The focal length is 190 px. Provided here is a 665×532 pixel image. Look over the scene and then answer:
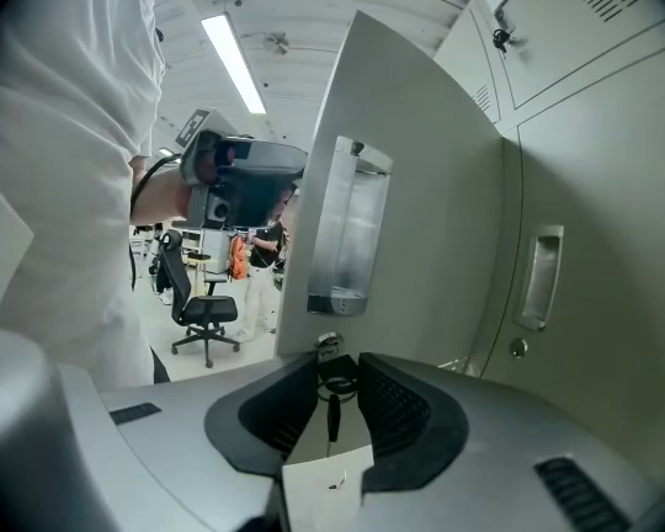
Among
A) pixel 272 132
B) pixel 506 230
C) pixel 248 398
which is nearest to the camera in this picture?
pixel 248 398

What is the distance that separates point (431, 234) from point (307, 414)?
0.149 metres

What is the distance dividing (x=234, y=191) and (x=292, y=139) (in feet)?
11.135

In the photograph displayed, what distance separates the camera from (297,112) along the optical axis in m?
2.059

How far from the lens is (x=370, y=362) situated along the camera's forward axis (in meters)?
0.093

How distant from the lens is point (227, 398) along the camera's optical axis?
0.176ft

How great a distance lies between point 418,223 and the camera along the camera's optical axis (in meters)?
0.130

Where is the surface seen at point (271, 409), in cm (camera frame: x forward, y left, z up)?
(6.7, 2.6, -6.1)

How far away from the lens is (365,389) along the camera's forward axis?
97mm

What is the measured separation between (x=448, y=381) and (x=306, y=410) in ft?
0.250

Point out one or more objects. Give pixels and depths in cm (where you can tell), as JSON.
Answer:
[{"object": "metal latch plate", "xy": [352, 230]}, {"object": "key", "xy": [331, 376], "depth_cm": 10.1}]

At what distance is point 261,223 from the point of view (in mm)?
234

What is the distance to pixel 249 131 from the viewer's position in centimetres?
252.4

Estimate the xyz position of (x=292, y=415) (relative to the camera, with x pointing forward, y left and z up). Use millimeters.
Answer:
(79, 21, -76)

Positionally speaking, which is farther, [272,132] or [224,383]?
[272,132]

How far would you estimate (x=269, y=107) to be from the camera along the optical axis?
1.968m

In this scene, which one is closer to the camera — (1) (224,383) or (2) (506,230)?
(1) (224,383)

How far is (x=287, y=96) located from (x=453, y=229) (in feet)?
8.712
